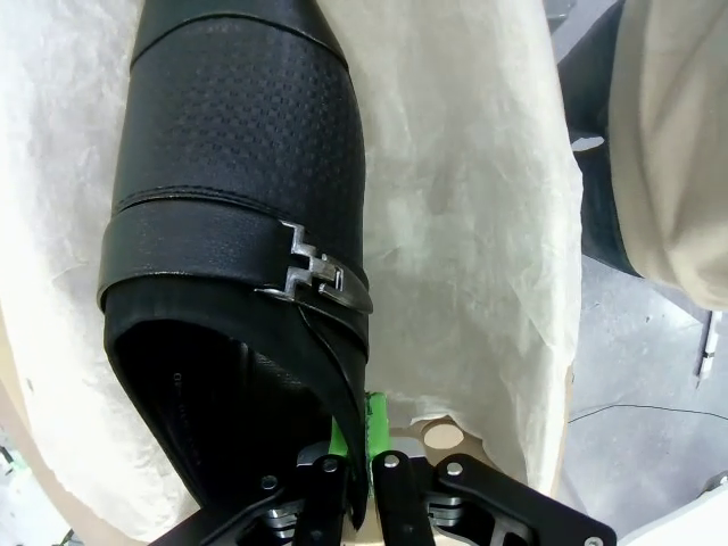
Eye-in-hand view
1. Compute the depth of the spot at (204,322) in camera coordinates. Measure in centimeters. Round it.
9 cm
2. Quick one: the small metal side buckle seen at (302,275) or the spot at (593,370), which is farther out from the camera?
The spot at (593,370)
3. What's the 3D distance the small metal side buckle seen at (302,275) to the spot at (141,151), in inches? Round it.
2 in
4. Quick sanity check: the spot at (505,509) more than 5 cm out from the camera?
Yes
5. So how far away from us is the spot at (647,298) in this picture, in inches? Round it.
47 in
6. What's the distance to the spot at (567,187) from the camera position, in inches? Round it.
5 in
